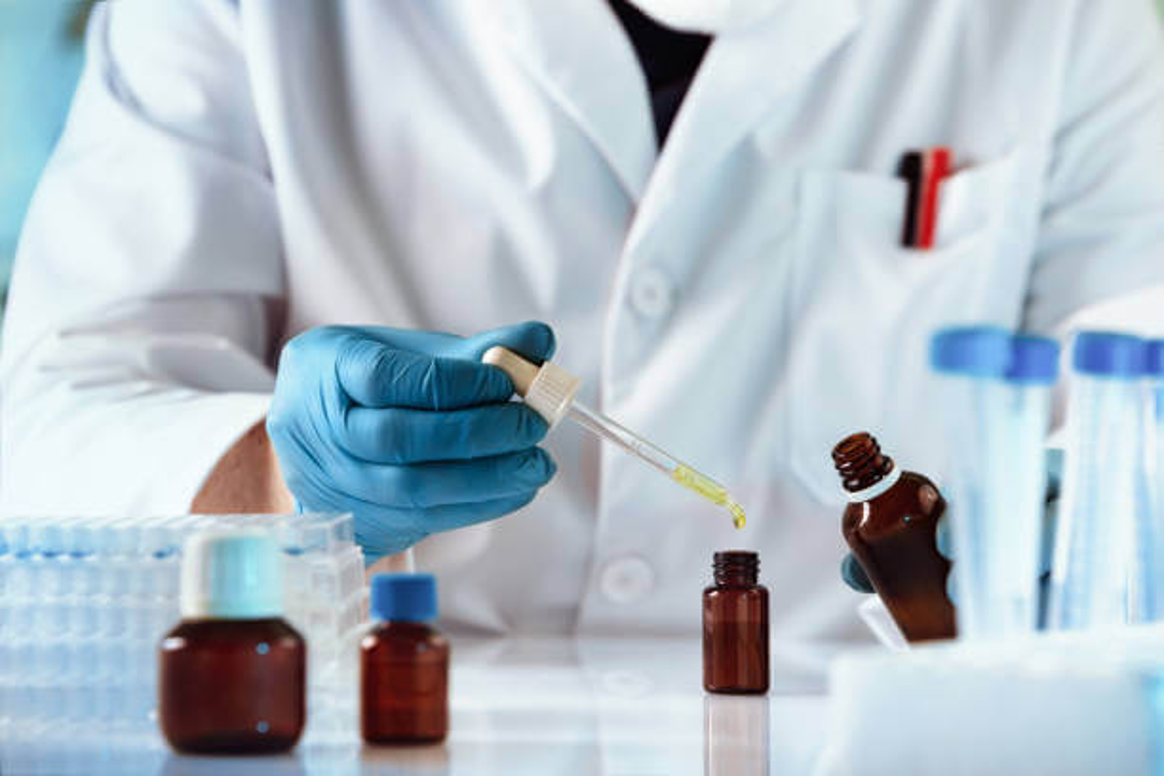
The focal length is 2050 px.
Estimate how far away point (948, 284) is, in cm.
106.6
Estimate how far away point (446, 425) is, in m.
0.757
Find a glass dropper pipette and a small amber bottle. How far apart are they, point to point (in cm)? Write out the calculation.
Glass dropper pipette: at (562, 404), depth ≈ 73.3 cm
Small amber bottle: at (232, 651), depth ≈ 58.0 cm
Offset in the image plane ≈ 11.5 cm
Depth offset = 73.3 - 58.0 = 15.3 cm
Total distance = √(offset in the image plane² + depth offset²) = √(11.5² + 15.3²) = 19.1 cm
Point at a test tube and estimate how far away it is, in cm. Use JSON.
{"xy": [972, 463], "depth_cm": 55.5}
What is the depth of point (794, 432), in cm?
103.1
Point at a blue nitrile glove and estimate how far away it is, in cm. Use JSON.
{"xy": [407, 430], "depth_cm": 76.7}
